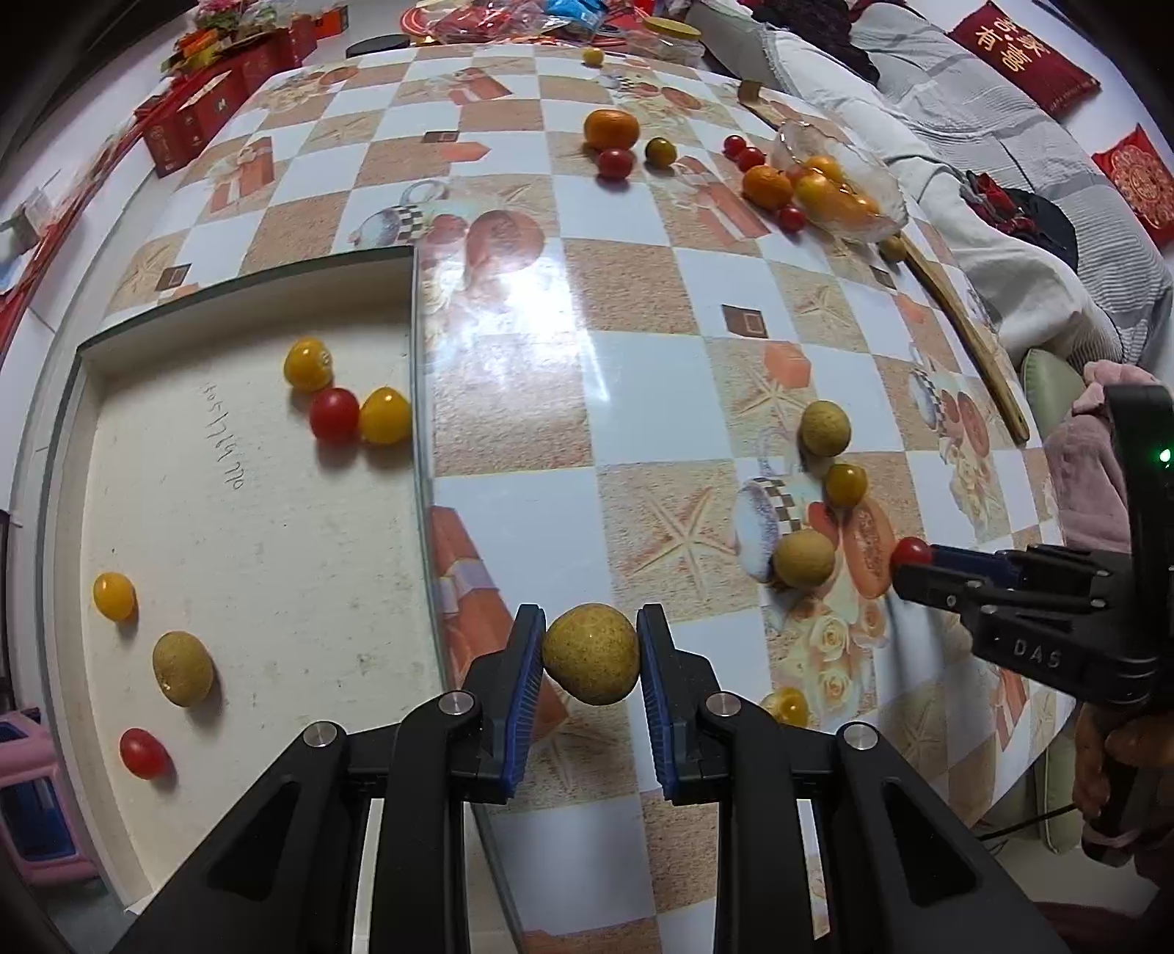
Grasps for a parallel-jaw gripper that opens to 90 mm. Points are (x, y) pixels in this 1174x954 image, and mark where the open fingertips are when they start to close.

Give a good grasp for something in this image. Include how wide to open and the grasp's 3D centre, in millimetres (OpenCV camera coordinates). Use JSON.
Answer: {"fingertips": [[795, 484], [874, 492]], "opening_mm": 54, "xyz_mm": [120, -6, 197]}

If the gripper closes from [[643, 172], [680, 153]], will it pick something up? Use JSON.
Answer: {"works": true}

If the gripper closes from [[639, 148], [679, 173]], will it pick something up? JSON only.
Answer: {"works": false, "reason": "blocked"}

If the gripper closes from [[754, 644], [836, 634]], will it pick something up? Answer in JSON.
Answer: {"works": false, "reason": "misses"}

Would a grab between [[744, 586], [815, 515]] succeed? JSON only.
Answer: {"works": true}

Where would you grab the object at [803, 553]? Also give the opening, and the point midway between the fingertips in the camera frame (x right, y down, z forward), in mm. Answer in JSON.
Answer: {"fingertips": [[724, 562], [846, 572]], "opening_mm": 66, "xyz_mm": [86, 29, 179]}

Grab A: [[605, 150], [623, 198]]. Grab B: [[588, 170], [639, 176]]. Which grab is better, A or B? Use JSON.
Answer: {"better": "B", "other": "blocked"}

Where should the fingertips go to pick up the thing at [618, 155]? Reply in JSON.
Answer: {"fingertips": [[582, 162], [645, 181]]}

